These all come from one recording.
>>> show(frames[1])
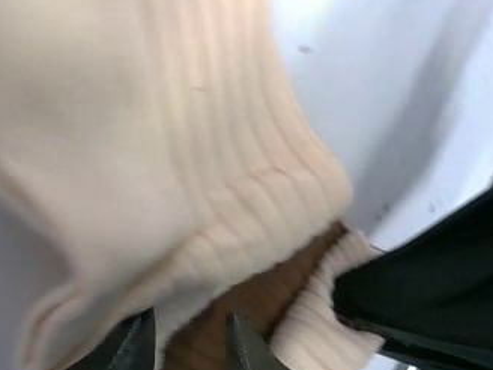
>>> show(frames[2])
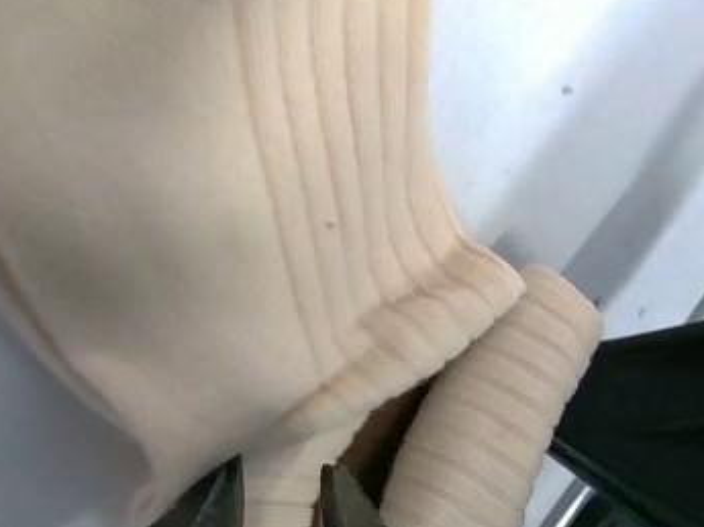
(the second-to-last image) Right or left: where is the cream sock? left
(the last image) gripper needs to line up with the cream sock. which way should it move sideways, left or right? right
